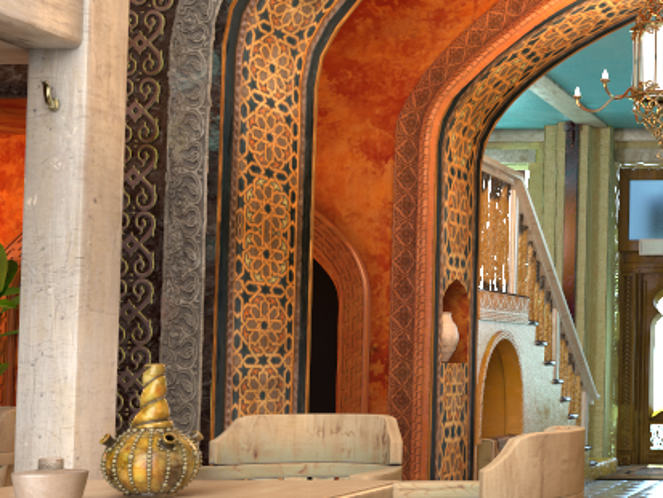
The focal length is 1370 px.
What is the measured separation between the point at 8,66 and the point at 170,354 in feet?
5.83

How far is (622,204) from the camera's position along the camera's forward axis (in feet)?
59.3

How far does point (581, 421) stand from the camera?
15571 mm

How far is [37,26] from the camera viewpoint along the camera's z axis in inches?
211

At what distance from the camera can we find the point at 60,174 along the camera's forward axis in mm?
5560

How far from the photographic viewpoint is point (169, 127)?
7.75m

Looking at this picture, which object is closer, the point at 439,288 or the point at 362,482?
the point at 362,482

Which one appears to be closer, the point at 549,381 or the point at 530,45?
the point at 530,45

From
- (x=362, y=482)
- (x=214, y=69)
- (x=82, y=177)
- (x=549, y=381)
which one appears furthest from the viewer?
(x=549, y=381)

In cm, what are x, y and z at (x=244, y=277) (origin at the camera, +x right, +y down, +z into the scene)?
(-42, 15, 798)

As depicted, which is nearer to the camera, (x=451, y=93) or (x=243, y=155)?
(x=243, y=155)

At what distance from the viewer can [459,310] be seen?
11.5m

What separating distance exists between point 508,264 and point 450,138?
7.10ft

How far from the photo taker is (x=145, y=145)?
7.89m

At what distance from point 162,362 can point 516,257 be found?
5868 mm

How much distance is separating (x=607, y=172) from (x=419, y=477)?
323 inches

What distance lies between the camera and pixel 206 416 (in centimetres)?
765

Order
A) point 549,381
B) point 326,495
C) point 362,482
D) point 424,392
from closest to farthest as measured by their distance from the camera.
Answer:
point 326,495, point 362,482, point 424,392, point 549,381

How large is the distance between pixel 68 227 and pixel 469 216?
624 cm

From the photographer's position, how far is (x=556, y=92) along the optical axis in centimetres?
1568

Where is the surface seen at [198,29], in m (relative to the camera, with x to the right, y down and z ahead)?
(-0.63, -1.10, 7.74)

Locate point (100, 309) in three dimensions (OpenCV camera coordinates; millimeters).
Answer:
(-776, 226, 5610)

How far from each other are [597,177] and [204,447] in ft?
36.2
